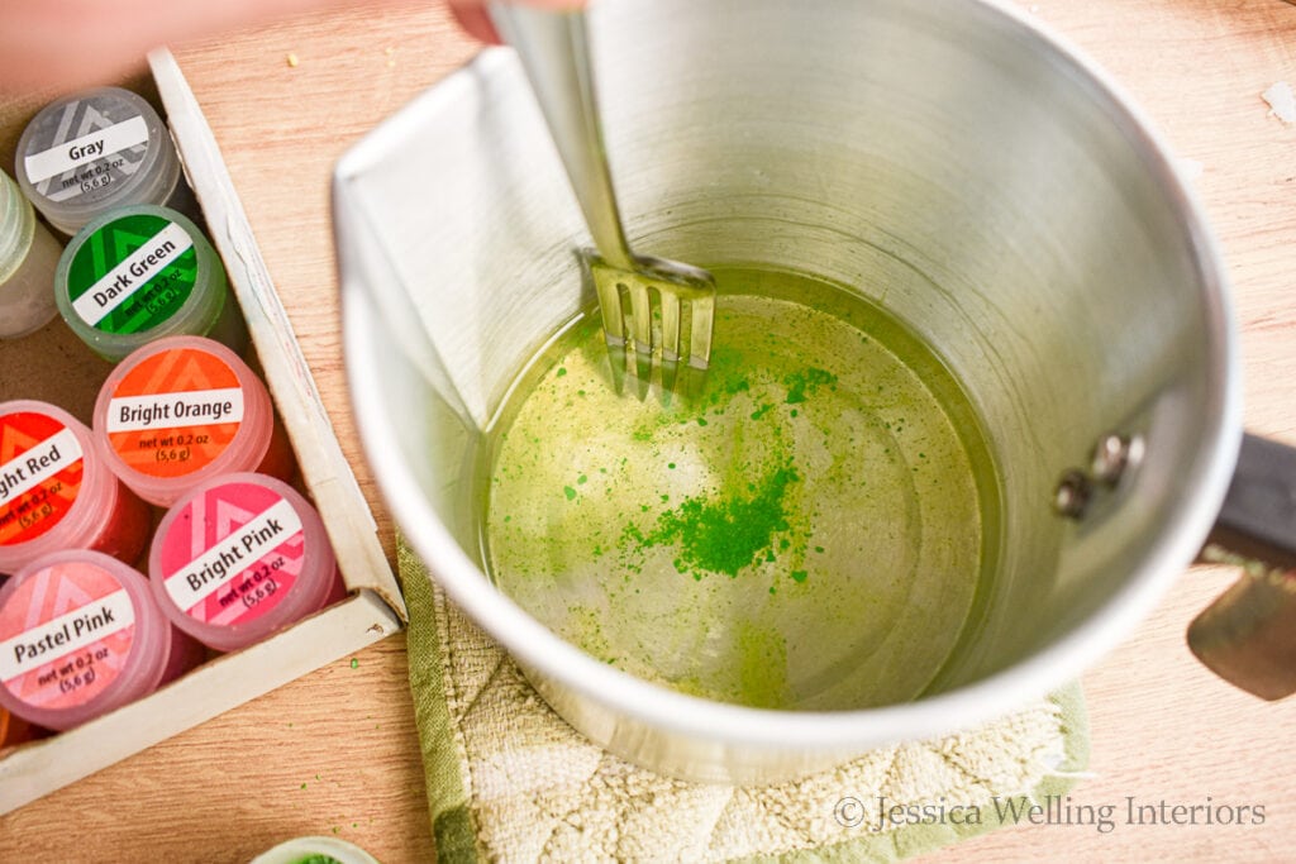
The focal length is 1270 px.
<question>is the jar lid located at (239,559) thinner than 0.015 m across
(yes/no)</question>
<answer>no</answer>
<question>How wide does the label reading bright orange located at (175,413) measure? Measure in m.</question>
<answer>0.026 m</answer>
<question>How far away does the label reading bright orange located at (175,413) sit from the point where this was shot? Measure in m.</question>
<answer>0.233 m</answer>
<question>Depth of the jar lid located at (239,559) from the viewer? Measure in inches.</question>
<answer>8.8 in</answer>
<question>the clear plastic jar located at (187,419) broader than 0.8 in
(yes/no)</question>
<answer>yes</answer>
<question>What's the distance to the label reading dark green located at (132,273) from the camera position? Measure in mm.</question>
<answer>241 mm</answer>
